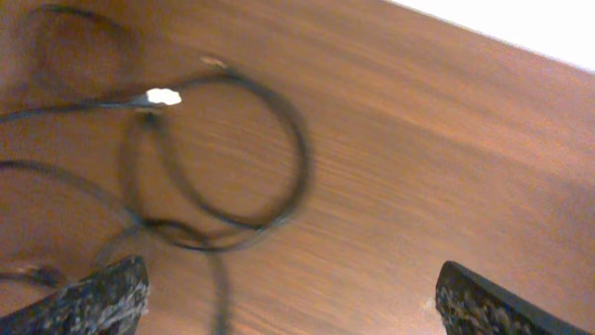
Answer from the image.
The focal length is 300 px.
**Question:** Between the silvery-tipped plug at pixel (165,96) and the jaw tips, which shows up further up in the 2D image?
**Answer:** The silvery-tipped plug at pixel (165,96) is further up in the 2D image.

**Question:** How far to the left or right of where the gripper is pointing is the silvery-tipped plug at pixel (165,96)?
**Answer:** 0.152m left.

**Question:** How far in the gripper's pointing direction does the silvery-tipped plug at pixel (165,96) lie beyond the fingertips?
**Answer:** 0.274m from the fingertips.

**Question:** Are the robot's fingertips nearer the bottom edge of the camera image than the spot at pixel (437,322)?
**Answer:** No.

